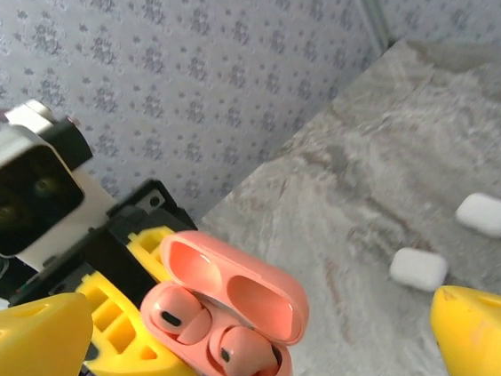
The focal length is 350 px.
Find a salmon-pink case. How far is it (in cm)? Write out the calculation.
Pixel: (242, 292)
Edges: (198, 371), (254, 256)
Size in pixels = sqrt((254 - 198)^2 + (371 - 256)^2) = 128 px
True size ≈ 4.3 cm
Distance from the camera = focal length * true size / size in pixels = 350 * 4.3 / 128 = 11.8 cm
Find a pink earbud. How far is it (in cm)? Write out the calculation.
Pixel: (179, 316)
Edges: (159, 298), (204, 335)
Size in pixels = sqrt((204 - 159)^2 + (335 - 298)^2) = 58 px
True size ≈ 2.0 cm
Distance from the camera = focal length * true size / size in pixels = 350 * 2.0 / 58 = 12.1 cm
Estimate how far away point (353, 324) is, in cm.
40.9
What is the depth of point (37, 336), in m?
0.073
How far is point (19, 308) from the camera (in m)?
0.081
